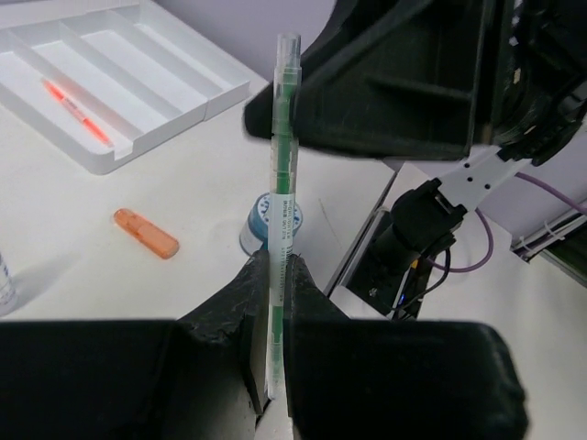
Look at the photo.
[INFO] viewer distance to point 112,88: 56.1 cm.
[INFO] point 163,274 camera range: 41.3 cm.
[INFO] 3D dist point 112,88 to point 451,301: 63.5 cm.
